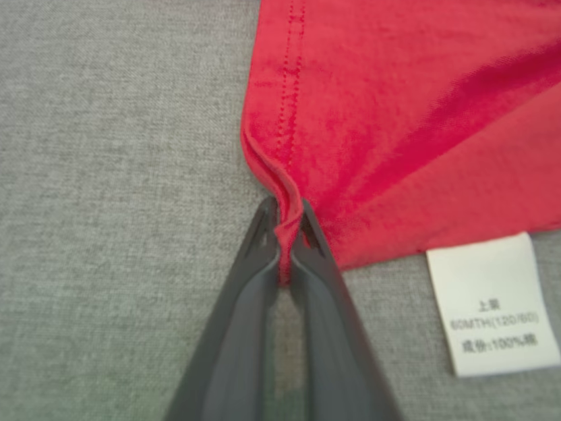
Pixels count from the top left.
the spot at (30, 125)–the white care label at pixel (494, 301) distance (cm) ... 14.9
the spot at (315, 227)–the spot at (75, 398) distance (cm) ... 7.0
the spot at (516, 228)–the spot at (62, 122) distance (cm) ... 14.7
